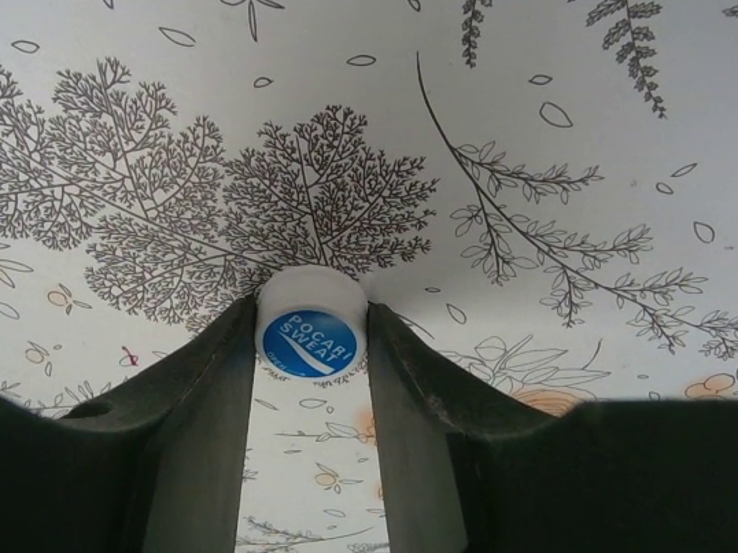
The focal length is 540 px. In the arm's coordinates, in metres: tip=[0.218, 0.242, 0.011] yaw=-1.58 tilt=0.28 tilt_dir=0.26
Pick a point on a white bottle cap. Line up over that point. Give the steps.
White bottle cap: at (312, 327)
Spot straight below the gripper: (310, 311)
Error right in the image ≈ 0.001 m
Error up in the image ≈ 0.005 m (measured parallel to the ground, though from here the point appears below the landing spot)
Image right, in the arm's axes = (cos(yaw), sin(yaw)) = (cos(-1.58), sin(-1.58)) = (-0.009, -1.000)
Image up, in the arm's axes = (-sin(yaw), cos(yaw)) = (1.000, -0.009)
Move = error right × image right + error up × image up = 0.001 × (-0.009, -1.000) + 0.005 × (1.000, -0.009) = (0.005, -0.001) m
Goal = tip + move = (0.218, 0.242) + (0.005, -0.001) = (0.223, 0.241) m
Distance to move = √(0.005² + (-0.001)²) = 0.005 m
Lined up already (within 0.02 m)? 0.005 < 0.02, so yes
